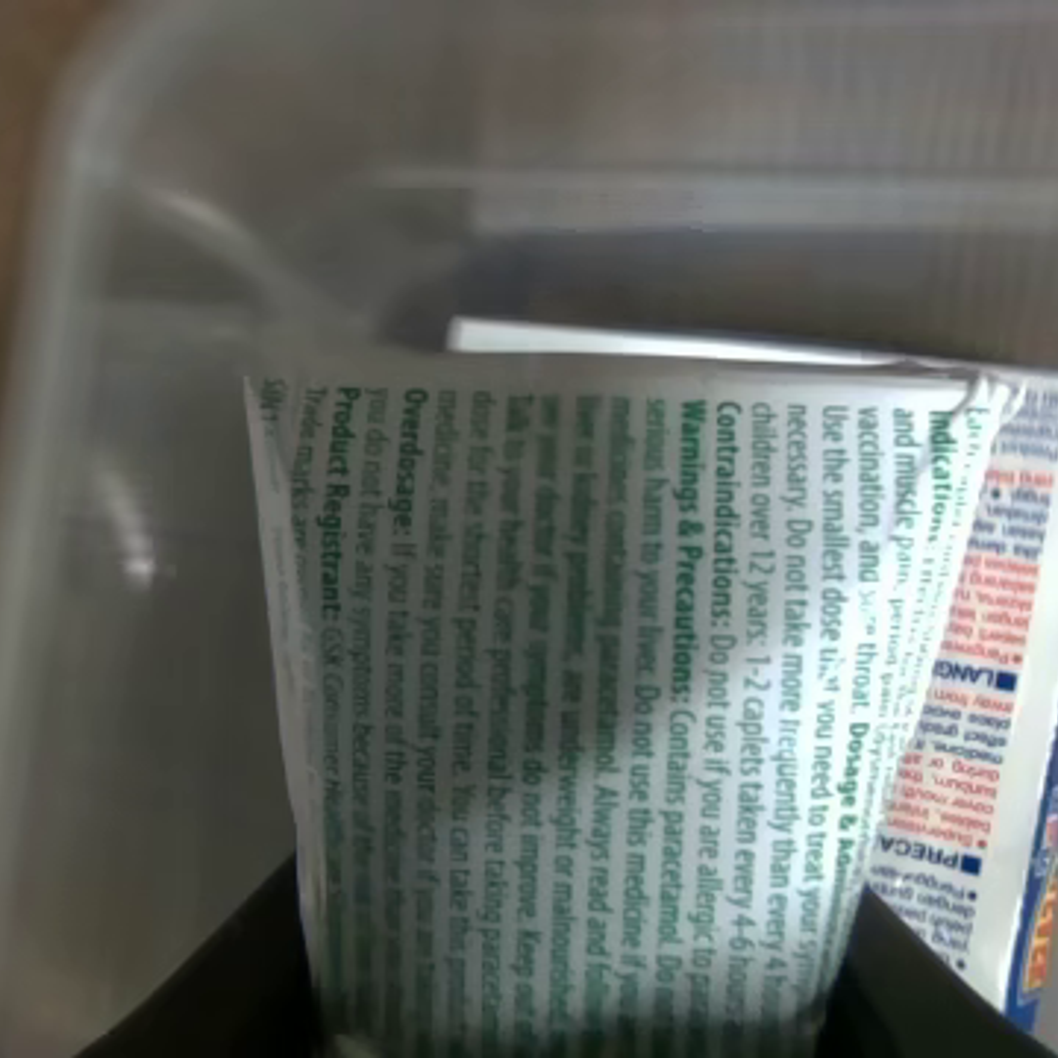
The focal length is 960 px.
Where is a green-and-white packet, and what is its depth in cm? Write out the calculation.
Position in the image: (609, 577)
Opposite edges: (284, 720), (919, 711)
Size in pixels = √((919 - 284)² + (720 - 711)²) = 635 px
Actual size ≈ 4.5 cm
Distance from the camera = focal length · actual size / size in pixels = 960 · 4.5 / 635 = 6.8 cm
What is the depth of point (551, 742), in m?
0.065
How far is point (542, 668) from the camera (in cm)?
6.5
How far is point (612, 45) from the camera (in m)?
0.195
